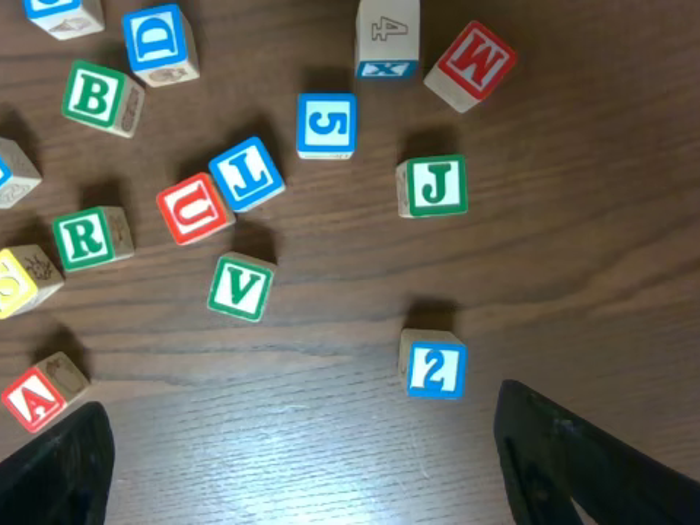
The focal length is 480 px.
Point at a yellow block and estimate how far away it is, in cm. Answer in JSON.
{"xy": [3, 283], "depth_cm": 26.0}
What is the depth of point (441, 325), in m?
0.28
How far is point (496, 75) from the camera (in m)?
0.24
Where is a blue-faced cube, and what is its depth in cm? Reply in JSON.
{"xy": [327, 111], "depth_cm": 24.2}
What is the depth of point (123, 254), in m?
0.27
